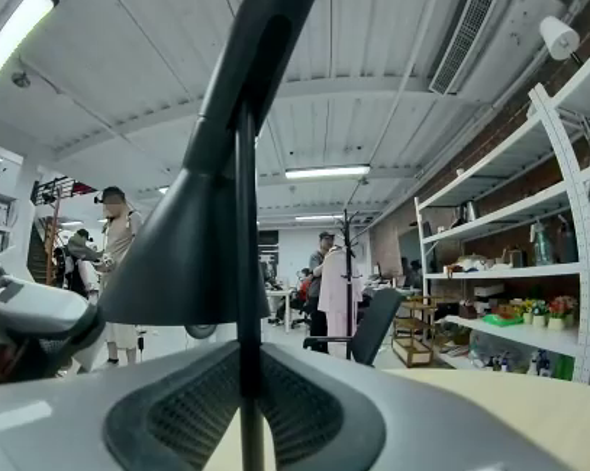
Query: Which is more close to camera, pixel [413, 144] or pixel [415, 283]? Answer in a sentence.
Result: It looks like pixel [413, 144] is nearer.
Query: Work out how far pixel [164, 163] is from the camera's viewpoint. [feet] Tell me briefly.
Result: About 10.2 ft.
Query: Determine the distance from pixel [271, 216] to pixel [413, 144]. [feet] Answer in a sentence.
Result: It's about 9.8 ft.
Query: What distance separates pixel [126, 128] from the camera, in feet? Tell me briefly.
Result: Estimated at 6.5 ft.
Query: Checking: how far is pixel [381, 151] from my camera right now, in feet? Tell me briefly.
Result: Roughly 10.8 ft from the viewpoint.
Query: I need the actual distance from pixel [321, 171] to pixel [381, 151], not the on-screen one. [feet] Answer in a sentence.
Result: That's roughly 3.6 ft.
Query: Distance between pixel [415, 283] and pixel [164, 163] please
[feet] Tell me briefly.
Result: roughly 15.3 ft
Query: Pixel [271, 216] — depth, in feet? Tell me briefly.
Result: 15.4 ft from the camera.
